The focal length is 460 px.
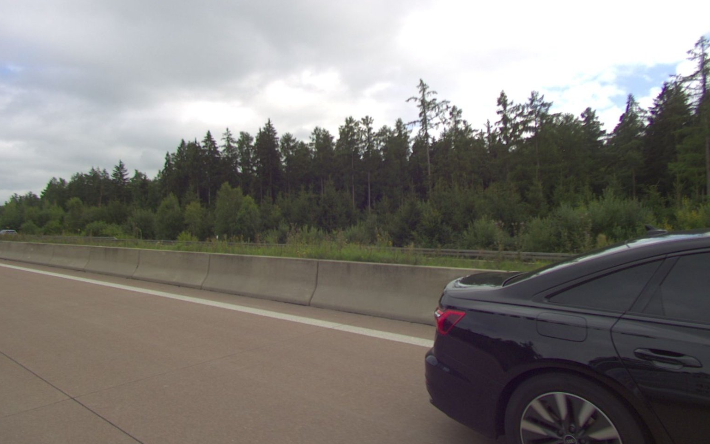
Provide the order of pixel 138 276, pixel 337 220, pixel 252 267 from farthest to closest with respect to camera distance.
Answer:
pixel 337 220 → pixel 138 276 → pixel 252 267

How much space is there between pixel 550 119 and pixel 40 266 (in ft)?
245

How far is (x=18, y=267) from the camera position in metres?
16.9

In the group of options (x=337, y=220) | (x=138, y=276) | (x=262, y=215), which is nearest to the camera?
(x=138, y=276)

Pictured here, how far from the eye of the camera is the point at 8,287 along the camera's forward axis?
441 inches

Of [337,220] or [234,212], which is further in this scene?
[234,212]

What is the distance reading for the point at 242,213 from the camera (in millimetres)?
63179

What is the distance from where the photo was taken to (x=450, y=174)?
73.8 metres

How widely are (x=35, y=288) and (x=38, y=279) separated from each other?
218cm

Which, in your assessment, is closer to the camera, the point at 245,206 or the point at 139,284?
the point at 139,284

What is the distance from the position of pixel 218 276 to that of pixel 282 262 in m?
2.11

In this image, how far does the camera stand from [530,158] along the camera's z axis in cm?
7863

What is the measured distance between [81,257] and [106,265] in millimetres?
2339

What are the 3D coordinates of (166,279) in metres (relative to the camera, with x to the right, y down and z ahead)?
(-4.78, 1.40, 11.46)

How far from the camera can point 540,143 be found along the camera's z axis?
78.9 meters

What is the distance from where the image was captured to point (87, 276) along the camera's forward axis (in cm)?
1395

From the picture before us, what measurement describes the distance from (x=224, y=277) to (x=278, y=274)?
1.78 meters

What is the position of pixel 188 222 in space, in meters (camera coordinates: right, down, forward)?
(-27.29, 0.07, 74.28)

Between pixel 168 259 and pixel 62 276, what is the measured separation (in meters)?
4.77

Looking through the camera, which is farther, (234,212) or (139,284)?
(234,212)

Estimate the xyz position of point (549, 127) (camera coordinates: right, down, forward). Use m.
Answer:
(33.24, -15.86, 80.55)

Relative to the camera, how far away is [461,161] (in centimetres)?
7213

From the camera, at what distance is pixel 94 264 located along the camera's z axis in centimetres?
1468
